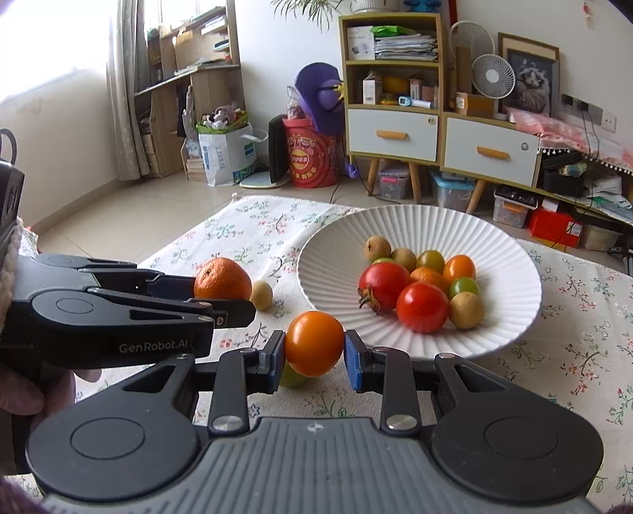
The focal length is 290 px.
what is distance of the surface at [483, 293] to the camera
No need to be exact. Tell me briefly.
The depth is 220 mm.
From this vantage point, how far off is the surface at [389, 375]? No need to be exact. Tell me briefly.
I'd estimate 78 mm.
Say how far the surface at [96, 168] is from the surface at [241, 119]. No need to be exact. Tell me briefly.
It comes to 1291 mm.
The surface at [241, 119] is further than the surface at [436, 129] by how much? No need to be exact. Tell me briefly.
502 mm more distance.
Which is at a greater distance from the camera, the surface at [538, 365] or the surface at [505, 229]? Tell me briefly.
The surface at [505, 229] sits farther back.
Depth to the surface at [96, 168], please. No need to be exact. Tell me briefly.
1693 mm or so.
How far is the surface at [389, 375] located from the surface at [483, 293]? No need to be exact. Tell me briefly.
It's about 188 mm.
